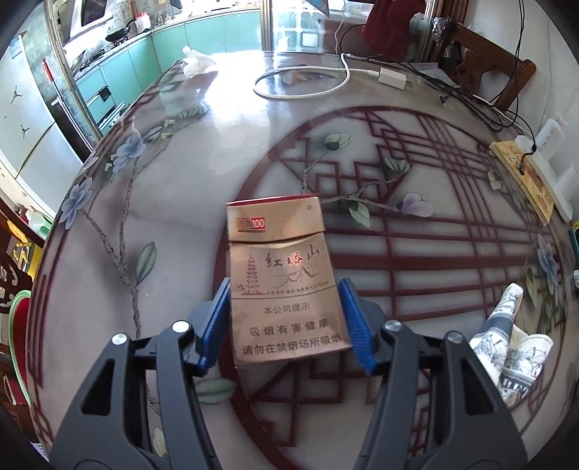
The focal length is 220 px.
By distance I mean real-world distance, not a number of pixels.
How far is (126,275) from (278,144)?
0.165 metres

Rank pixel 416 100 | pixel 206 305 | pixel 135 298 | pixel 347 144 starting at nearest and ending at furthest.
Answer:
1. pixel 206 305
2. pixel 135 298
3. pixel 347 144
4. pixel 416 100

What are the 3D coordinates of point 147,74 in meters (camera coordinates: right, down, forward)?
(-1.479, -1.607, 1.572)

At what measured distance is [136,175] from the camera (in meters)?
0.173

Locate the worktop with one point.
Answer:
(181, 217)

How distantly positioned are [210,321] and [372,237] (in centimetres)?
11.2

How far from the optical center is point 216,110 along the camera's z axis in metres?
0.221

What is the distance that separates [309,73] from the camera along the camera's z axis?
27.6cm

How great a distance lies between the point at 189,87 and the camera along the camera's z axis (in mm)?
264

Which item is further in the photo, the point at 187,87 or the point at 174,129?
the point at 187,87

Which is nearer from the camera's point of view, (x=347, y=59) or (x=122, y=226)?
(x=122, y=226)

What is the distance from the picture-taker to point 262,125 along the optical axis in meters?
0.203

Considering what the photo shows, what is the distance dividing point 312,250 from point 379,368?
0.070 metres

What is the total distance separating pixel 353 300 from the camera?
95mm

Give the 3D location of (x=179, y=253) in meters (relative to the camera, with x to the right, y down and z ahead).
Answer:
(-0.073, 0.018, 0.136)

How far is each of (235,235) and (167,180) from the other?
3.93 inches

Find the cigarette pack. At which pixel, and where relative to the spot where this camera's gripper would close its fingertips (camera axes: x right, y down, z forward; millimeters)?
(286, 278), offset (-1, -9, -21)

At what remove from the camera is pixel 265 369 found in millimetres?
103

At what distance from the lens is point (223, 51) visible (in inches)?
66.92
